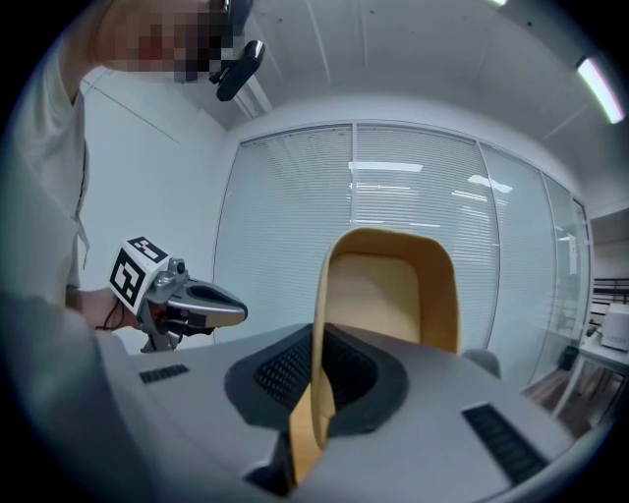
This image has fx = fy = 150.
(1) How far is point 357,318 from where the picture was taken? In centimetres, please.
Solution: 13 centimetres.
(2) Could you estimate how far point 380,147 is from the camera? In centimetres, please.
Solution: 90 centimetres.
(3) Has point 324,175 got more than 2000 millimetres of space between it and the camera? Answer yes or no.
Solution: No.
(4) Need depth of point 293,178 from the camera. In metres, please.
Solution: 1.01 metres.
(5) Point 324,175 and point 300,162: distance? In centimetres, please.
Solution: 23 centimetres.
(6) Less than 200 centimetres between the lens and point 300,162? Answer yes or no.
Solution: Yes.
